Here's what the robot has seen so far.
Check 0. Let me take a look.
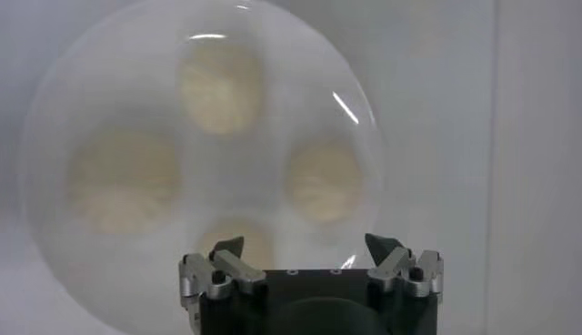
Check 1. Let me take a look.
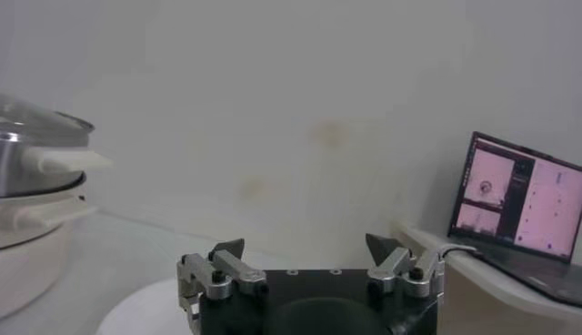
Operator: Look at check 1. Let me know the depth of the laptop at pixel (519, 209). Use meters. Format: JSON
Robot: {"value_m": 0.722}
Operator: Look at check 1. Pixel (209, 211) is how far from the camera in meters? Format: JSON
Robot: {"value_m": 0.718}
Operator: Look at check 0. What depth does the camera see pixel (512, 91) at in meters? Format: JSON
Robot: {"value_m": 0.419}
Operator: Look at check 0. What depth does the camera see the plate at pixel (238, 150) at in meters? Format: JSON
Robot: {"value_m": 0.286}
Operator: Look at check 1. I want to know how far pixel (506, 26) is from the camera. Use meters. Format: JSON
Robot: {"value_m": 0.765}
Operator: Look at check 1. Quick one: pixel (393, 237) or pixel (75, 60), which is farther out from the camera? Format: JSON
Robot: {"value": "pixel (393, 237)"}
